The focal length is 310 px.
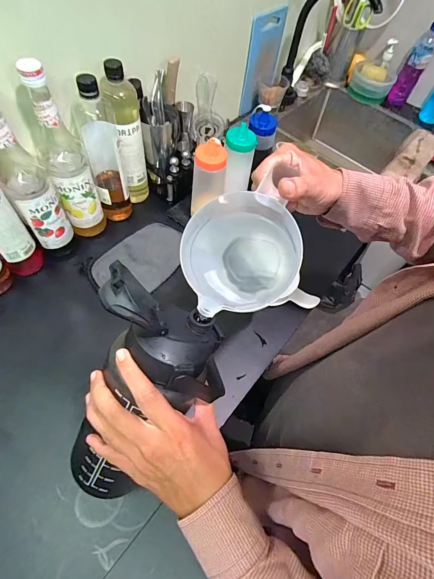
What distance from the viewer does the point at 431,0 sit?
890 millimetres

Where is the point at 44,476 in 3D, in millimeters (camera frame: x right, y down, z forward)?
(-245, 266, 454)

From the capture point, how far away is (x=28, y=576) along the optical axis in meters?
0.39

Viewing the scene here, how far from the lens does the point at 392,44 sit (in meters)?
1.00

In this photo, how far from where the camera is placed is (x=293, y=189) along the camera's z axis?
11.53 inches

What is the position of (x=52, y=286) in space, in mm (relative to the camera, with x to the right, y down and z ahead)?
(-326, -7, 635)

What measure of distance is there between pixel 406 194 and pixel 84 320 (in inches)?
21.95

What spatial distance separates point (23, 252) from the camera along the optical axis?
56.6cm

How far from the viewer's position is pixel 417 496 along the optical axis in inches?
6.70

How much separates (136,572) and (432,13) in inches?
58.40

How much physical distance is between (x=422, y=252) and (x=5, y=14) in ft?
3.92

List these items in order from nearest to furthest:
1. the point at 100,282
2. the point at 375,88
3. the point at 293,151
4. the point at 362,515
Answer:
the point at 362,515 < the point at 293,151 < the point at 100,282 < the point at 375,88

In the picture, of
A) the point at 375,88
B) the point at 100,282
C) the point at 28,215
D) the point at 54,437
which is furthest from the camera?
the point at 375,88

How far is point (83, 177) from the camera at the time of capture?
0.56m

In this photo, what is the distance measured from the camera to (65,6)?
900 millimetres

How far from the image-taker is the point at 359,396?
278 mm

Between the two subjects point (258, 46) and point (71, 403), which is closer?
point (71, 403)

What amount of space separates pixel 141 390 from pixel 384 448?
0.20 meters

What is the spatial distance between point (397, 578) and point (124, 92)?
0.67m

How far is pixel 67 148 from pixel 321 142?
3.252ft

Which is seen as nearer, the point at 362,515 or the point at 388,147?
the point at 362,515

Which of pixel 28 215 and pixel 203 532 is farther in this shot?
pixel 28 215

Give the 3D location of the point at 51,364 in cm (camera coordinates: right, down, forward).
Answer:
(-28.6, 12.9, 55.0)
